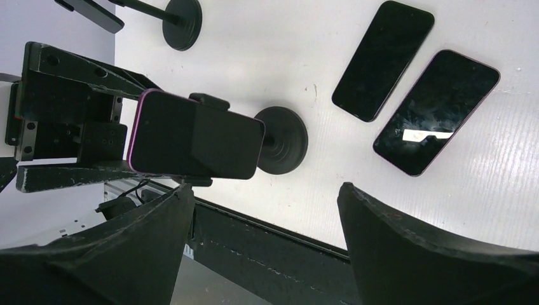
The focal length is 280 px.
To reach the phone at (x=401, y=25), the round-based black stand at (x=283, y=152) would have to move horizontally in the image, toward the right.
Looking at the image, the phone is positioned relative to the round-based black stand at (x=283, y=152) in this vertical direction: up.
